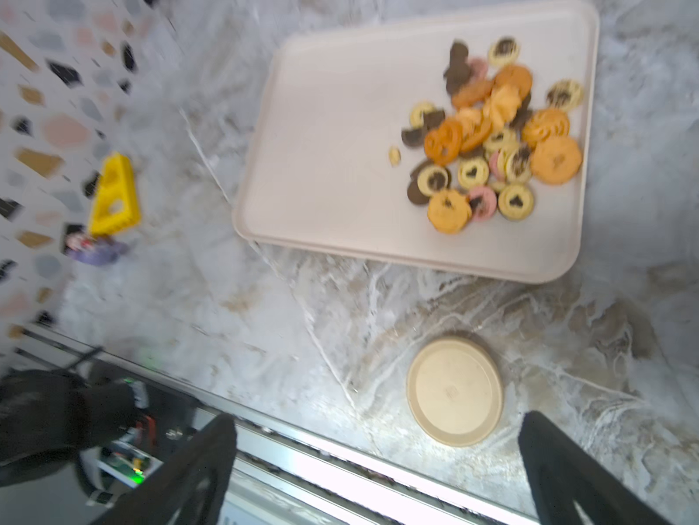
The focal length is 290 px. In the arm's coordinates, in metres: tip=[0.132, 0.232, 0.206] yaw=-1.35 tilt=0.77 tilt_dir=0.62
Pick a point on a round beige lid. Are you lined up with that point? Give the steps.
Round beige lid: at (453, 387)
Spot straight below the gripper: (451, 371)
Gap right in the picture ≈ 0.001 m
Gap up in the picture ≈ -0.012 m
Picture right, in the arm's axes = (cos(yaw), sin(yaw)) = (cos(-1.35), sin(-1.35)) = (0.219, -0.976)
Picture up, in the arm's axes = (-sin(yaw), cos(yaw)) = (0.976, 0.219)
Move = gap right × picture right + gap up × picture up = 0.001 × (0.219, -0.976) + (-0.012) × (0.976, 0.219) = (-0.011, -0.004) m
Goal = tip + move = (0.132, 0.232) + (-0.011, -0.004) = (0.121, 0.228) m
Length of the move = √((-0.011)² + (-0.004)²) = 0.012 m
Lined up (within 0.02 m)? 0.012 < 0.02, so yes
